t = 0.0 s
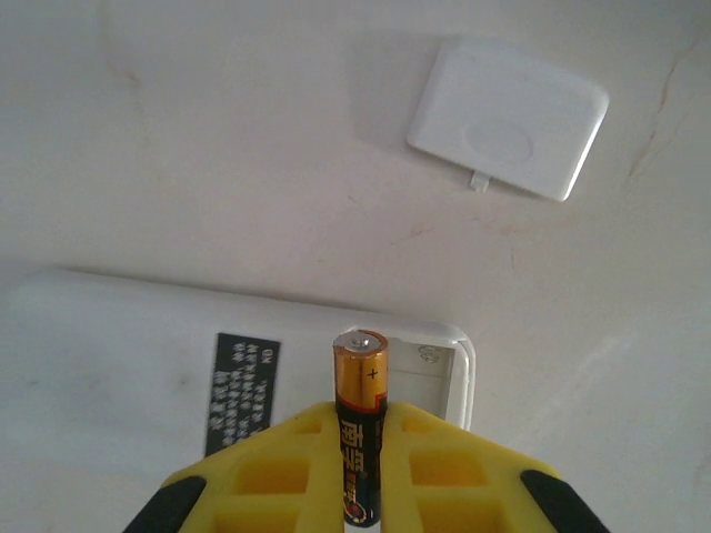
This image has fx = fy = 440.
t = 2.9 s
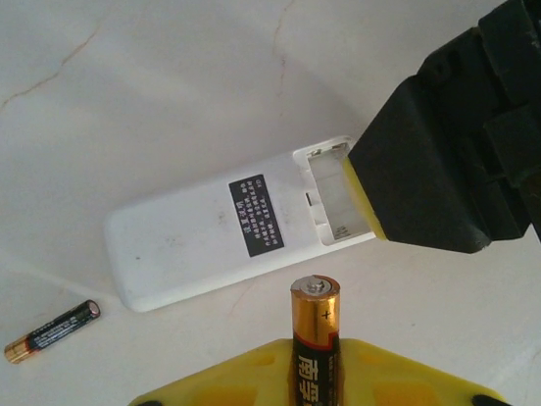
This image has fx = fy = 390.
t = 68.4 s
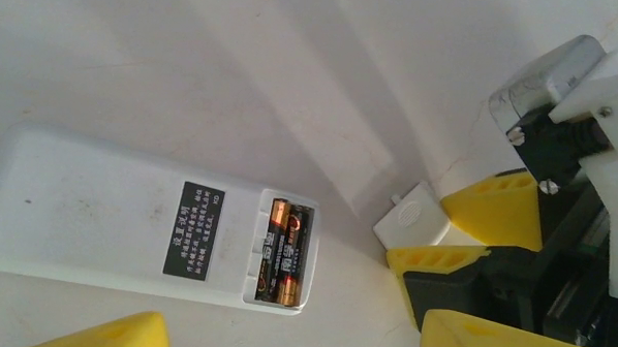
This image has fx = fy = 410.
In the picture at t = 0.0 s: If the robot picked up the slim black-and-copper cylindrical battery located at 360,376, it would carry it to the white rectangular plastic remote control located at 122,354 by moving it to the left in the frame.
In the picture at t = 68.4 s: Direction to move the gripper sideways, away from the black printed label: right.
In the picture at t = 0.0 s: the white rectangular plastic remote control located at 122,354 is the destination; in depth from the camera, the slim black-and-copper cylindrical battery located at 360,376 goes farther
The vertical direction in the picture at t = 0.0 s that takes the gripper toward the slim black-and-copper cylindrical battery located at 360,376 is up.
